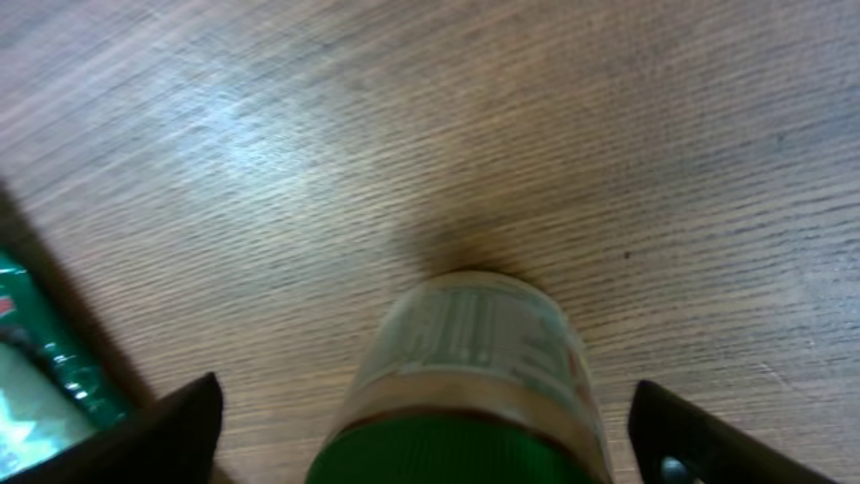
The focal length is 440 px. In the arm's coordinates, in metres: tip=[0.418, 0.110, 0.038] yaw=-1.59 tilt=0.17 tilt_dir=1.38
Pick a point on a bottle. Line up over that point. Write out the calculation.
Bottle: pixel (470, 409)
Spot straight below the gripper: (452, 290)
Gap right in the image ≈ 0.010 m
Gap up in the image ≈ 0.010 m, ignoring height (the point only appears below the landing spot because of the viewpoint)
Image right, in the arm's axes = (cos(yaw), sin(yaw)) = (cos(-1.59), sin(-1.59)) = (-0.019, -1.000)
Image up, in the arm's axes = (-sin(yaw), cos(yaw)) = (1.000, -0.019)
Move = gap right * image right + gap up * image up = 0.010 * (-0.019, -1.000) + 0.010 * (1.000, -0.019) = (0.010, -0.010) m
New position = tip + move = (0.418, 0.110) + (0.010, -0.010) = (0.428, 0.100) m
Distance to move = sqrt(0.010^2 + (-0.010)^2) = 0.014 m
Lined up to begin with (within 0.02 m)? 0.014 < 0.02, so yes
